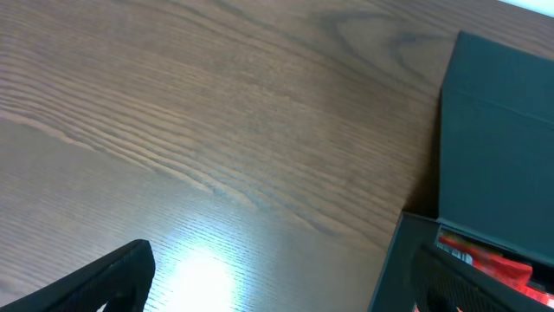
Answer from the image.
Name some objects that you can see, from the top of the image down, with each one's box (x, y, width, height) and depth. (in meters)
1. dark green box: [369, 33, 185, 279], 0.298 m
2. red plastic packet: [439, 236, 115, 71], 0.278 m

